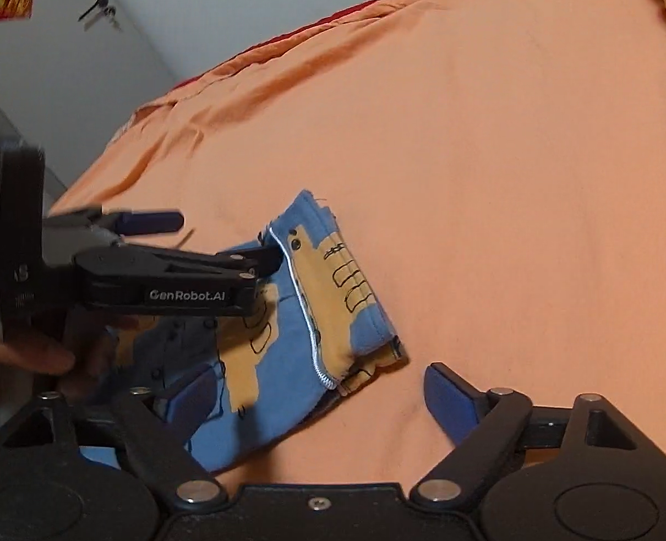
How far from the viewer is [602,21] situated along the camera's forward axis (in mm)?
303

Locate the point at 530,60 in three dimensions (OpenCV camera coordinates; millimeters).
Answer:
(179, -190, 305)

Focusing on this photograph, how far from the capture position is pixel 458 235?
0.22 meters

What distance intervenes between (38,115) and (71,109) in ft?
0.73

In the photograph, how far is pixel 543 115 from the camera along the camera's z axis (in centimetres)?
25.0

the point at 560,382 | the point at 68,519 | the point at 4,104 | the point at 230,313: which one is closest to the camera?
the point at 68,519

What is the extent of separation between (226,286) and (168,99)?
74.7cm

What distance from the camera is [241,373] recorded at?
19.6 centimetres

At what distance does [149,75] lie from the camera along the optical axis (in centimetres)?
172.3

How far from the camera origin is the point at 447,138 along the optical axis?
0.28 metres

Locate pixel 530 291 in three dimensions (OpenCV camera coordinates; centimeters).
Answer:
(9.2, 0.9, 17.6)

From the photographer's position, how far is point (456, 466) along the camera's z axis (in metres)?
0.07

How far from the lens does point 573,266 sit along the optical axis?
17.3 centimetres

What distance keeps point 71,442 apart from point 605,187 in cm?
25.2

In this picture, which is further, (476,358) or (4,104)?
(4,104)

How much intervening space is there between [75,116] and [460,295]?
2272mm

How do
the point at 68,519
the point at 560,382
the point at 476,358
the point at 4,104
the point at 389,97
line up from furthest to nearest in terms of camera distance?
the point at 4,104 → the point at 389,97 → the point at 476,358 → the point at 560,382 → the point at 68,519

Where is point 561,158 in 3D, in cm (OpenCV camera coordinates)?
(14.1, -6.9, 21.8)

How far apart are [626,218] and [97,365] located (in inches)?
11.86

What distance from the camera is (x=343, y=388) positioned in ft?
0.57

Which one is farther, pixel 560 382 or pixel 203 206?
pixel 203 206

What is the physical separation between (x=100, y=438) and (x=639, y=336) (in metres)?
0.19

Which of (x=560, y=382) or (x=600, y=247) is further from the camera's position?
(x=600, y=247)
